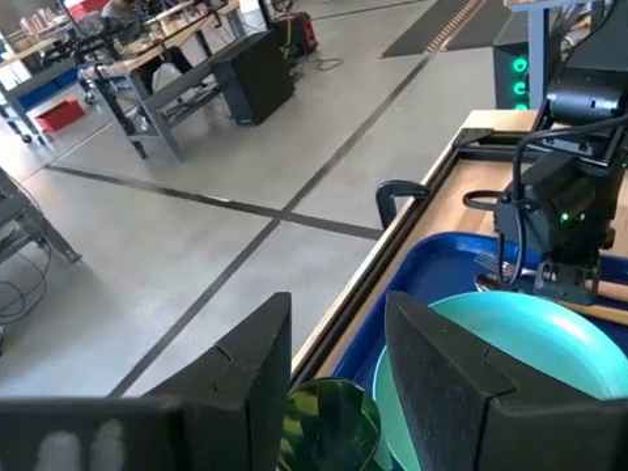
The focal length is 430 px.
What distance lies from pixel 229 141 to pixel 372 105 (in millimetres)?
1226

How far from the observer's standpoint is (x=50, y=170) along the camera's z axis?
4575 mm

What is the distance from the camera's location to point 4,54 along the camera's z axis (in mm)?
4577

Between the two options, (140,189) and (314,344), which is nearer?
(314,344)

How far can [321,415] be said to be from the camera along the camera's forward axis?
0.375 metres

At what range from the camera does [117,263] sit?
2679 millimetres

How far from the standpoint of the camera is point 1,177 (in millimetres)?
2585

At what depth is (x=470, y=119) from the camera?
91.0 cm

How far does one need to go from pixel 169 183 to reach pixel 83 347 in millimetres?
1535

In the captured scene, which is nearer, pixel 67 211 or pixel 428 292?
pixel 428 292

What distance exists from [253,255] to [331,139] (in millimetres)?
1178

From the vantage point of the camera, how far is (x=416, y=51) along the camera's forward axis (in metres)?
3.831

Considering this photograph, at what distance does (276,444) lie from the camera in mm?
83

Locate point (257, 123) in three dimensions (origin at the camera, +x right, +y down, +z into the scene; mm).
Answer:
(-496, -968, 3669)

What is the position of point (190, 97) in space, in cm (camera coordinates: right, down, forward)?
(-123.8, -137.9, 421.1)

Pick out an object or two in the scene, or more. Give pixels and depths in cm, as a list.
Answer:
- cup [329, 418]: 38.0 cm

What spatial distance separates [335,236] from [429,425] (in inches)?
83.00

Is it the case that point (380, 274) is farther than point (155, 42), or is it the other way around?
point (155, 42)
